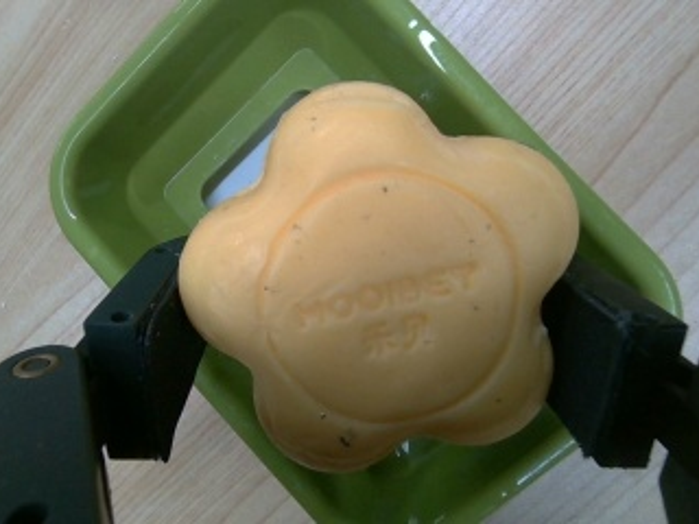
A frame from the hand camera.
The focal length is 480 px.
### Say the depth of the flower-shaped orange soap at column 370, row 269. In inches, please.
2

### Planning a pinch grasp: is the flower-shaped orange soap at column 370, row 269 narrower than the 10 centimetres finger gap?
yes

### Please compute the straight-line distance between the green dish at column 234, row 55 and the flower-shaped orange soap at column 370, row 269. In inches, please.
3

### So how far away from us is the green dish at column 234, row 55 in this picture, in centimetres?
12

